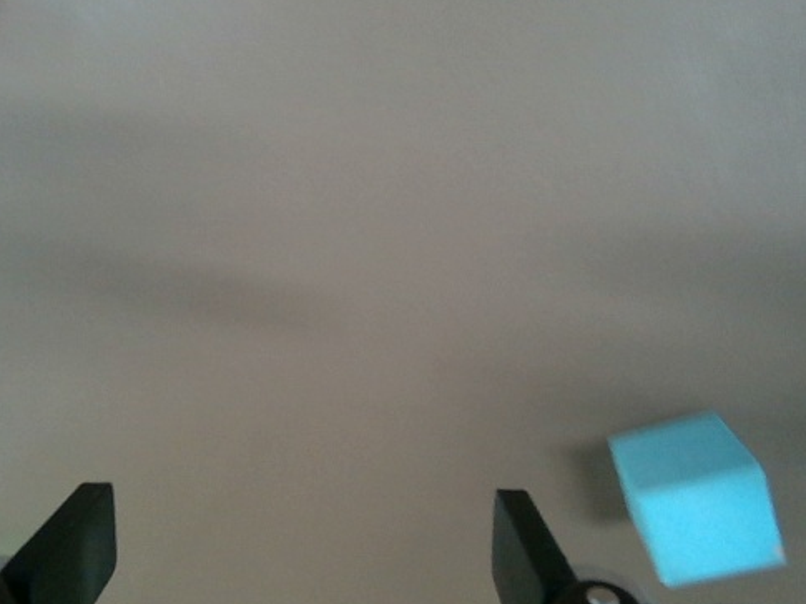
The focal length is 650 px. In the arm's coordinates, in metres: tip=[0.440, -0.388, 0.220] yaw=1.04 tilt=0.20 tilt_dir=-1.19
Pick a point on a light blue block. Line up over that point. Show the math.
Light blue block: at (695, 498)
Spot straight below the gripper: (375, 287)
Offset right in the image ≈ 0.169 m
Offset up in the image ≈ -0.096 m
Image right, in the arm's axes = (cos(yaw), sin(yaw)) = (cos(1.04), sin(1.04)) = (0.506, 0.862)
Image up, in the arm's axes = (-sin(yaw), cos(yaw)) = (-0.862, 0.506)
Move = offset right × image right + offset up × image up = 0.169 × (0.506, 0.862) + (-0.096) × (-0.862, 0.506) = (0.168, 0.097) m
New position = tip + move = (0.440, -0.388) + (0.168, 0.097) = (0.608, -0.291) m
Distance to move = √(0.168² + 0.097²) = 0.194 m
Lined up before the move (within 0.02 m)? 0.194 ≥ 0.02, so no
